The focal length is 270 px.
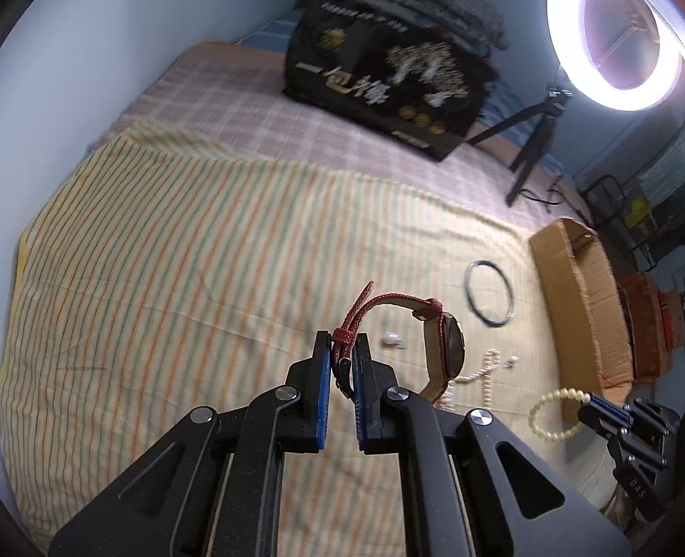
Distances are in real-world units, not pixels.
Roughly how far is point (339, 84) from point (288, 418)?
0.320 meters

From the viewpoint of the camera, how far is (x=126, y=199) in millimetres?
169

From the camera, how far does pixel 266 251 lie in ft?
0.636

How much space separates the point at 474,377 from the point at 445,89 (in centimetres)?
30.0

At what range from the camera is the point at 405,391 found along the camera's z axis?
3.18 inches

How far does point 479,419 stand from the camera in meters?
0.063

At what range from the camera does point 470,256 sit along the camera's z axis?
0.259 m

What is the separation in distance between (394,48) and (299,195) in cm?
20.3

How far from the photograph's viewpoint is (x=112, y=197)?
0.164 metres

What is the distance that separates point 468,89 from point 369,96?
4.61 inches

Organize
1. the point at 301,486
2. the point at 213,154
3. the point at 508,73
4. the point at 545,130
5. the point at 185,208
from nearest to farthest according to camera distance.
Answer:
the point at 301,486 → the point at 185,208 → the point at 213,154 → the point at 545,130 → the point at 508,73

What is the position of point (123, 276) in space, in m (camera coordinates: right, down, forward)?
(-0.158, 0.000, 0.149)

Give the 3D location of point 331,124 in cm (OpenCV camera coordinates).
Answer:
(-1.2, -17.6, 27.8)

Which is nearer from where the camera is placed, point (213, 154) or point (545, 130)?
point (213, 154)

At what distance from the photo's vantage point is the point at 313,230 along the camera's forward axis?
8.41 inches

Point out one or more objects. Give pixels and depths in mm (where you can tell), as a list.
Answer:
- cardboard box [577, 301]
- striped cloth [171, 257]: 168 mm

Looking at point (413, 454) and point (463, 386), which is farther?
point (463, 386)

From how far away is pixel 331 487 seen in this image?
14.5 centimetres
